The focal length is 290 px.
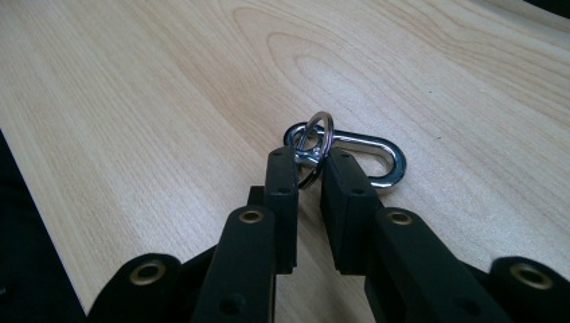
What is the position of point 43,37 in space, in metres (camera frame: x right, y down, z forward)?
(-0.151, -0.078, 0.181)

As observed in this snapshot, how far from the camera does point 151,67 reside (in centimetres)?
15.5

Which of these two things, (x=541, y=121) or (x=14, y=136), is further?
(x=14, y=136)

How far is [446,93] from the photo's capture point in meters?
0.122

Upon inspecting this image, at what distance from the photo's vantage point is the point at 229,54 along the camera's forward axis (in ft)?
0.493

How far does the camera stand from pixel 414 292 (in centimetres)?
5.0

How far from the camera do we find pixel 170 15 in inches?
6.67

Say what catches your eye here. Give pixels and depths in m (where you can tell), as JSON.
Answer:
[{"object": "key ring", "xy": [321, 127]}, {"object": "silver carabiner clip", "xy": [366, 148], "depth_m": 0.117}]

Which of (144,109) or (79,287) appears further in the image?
(144,109)

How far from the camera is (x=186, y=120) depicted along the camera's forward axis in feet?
0.454

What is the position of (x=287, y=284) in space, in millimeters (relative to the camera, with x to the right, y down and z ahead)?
(1, 44, 103)

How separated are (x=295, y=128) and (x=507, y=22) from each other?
0.110 m

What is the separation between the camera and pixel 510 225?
100mm

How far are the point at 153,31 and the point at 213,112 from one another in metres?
0.072

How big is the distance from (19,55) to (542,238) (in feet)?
0.907

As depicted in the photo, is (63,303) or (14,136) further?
(14,136)

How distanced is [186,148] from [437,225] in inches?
4.21

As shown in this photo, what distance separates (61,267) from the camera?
4.93 inches
